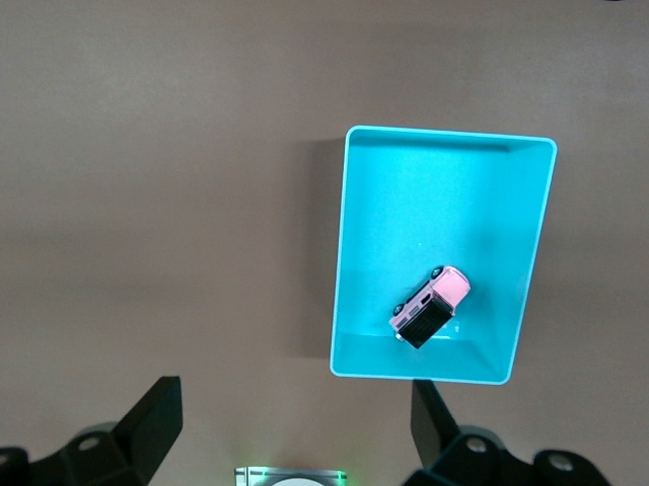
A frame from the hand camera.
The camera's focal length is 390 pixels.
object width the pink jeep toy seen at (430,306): 60 mm
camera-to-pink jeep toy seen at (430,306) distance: 534 mm
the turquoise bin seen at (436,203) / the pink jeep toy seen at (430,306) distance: 144 mm
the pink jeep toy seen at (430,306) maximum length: 127 mm
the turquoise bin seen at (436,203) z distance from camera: 551 mm
